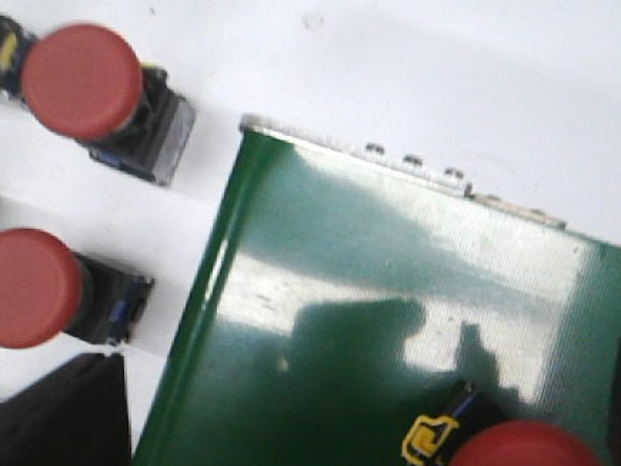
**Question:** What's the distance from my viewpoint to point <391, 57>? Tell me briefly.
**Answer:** Point <391, 57> lies at roughly 307 mm from the camera.

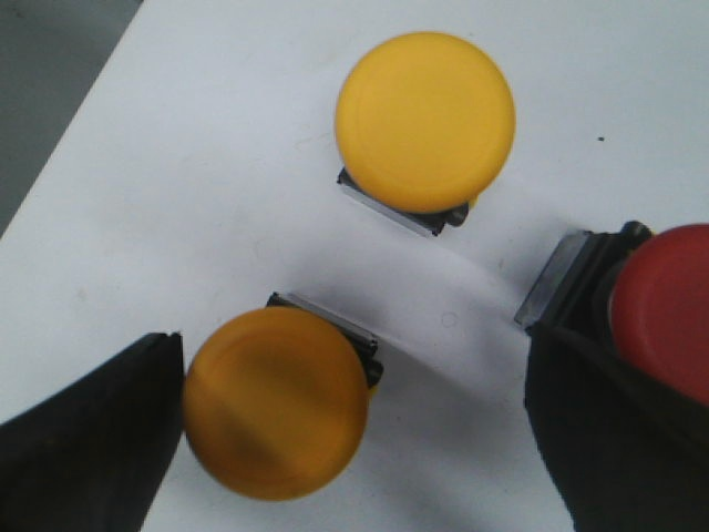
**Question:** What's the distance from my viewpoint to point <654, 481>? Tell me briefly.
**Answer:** Point <654, 481> lies at roughly 74 mm from the camera.

